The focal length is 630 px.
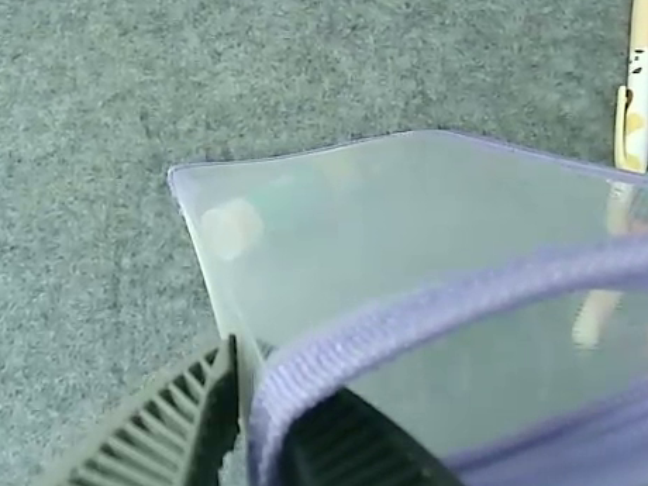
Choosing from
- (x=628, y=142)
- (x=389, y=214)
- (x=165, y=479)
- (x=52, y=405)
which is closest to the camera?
(x=165, y=479)

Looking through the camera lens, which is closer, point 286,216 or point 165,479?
point 165,479

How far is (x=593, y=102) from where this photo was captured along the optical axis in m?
0.313

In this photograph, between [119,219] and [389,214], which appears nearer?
[389,214]

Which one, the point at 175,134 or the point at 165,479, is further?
the point at 175,134

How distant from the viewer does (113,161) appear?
0.304 metres

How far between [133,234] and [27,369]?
0.076 metres

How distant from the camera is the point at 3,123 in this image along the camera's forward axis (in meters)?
0.309

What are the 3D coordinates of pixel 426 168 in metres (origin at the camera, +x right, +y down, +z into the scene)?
(0.042, -0.031, 0.268)

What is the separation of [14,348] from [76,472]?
21.3 cm

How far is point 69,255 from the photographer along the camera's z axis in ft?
0.954

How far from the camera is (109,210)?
11.68 inches

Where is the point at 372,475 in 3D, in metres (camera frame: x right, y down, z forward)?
(0.007, 0.036, 0.099)

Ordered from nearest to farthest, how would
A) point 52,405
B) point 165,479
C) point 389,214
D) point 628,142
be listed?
point 165,479
point 389,214
point 52,405
point 628,142

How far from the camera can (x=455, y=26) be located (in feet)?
1.063

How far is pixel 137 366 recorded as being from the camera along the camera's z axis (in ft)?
0.909

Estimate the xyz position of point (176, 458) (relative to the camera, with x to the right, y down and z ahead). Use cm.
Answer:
(-2.3, 3.3, 9.6)

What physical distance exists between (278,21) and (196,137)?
0.074 meters

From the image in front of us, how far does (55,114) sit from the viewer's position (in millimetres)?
311

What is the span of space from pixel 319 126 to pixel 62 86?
0.428ft

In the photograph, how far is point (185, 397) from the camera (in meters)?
0.114

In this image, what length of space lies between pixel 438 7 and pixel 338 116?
0.077 m

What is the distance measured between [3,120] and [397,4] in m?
0.206
